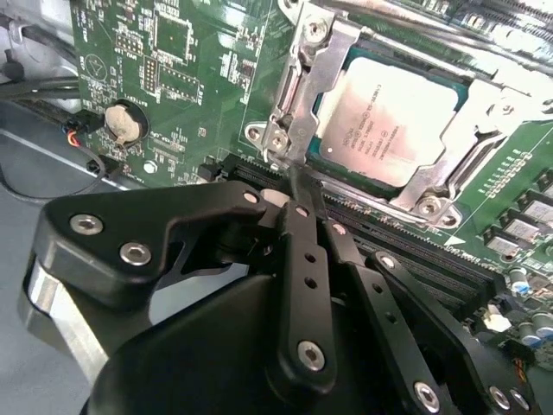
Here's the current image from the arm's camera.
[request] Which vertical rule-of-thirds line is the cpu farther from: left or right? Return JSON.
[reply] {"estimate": "left"}
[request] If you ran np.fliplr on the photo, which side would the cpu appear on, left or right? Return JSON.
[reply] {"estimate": "left"}
